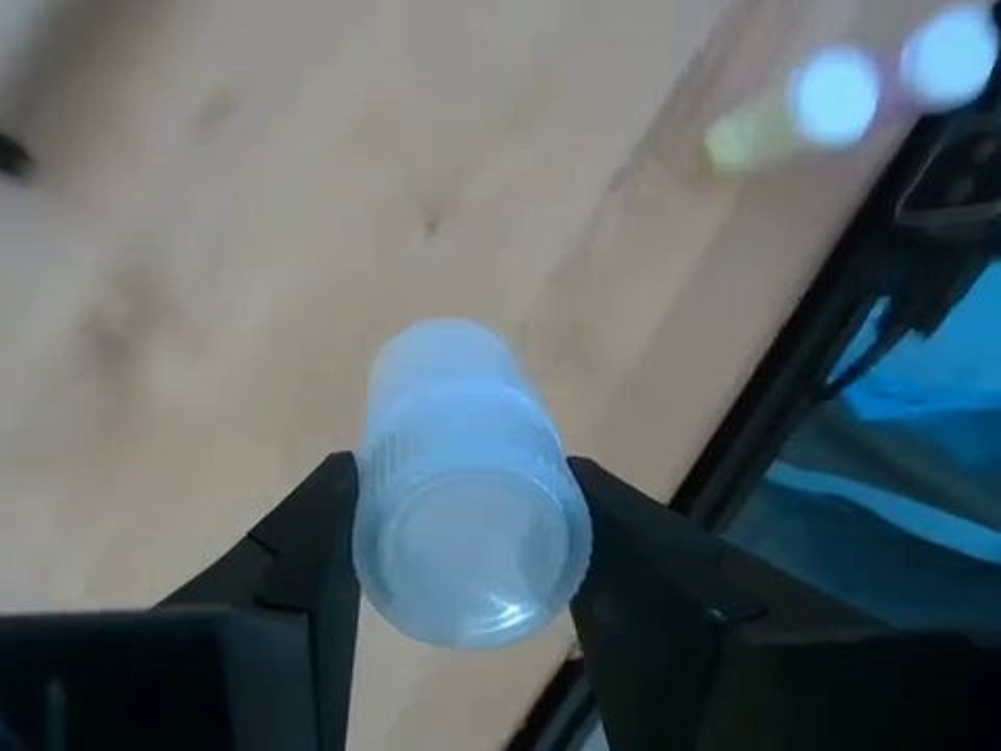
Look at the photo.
Looking at the picture, what's the actual width of the small whitish bottle in centimetres?
Answer:
Roughly 3 cm.
distance camera the small whitish bottle
Answer in centimetres.
Answer:
Roughly 8 cm.
